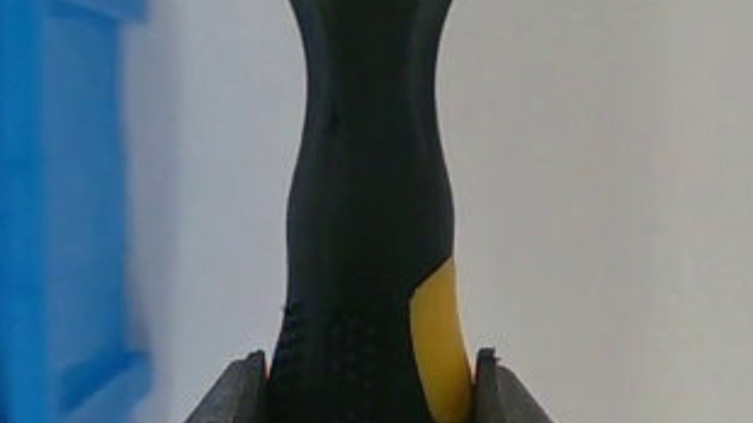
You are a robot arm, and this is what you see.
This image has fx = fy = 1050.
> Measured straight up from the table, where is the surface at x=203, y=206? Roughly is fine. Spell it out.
Zero inches.
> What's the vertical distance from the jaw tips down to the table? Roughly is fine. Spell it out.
Nine inches.
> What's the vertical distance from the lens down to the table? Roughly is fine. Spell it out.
Fifteen inches.
